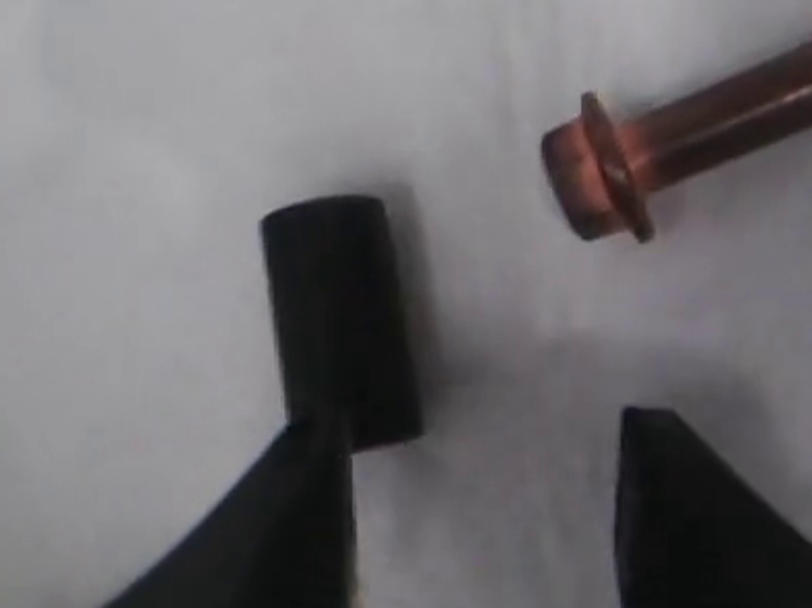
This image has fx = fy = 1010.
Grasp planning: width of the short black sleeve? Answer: 0.019 metres
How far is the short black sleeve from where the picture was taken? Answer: 0.143 metres
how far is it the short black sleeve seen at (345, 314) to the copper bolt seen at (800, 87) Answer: 0.069 metres
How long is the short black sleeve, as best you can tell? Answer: 0.036 metres
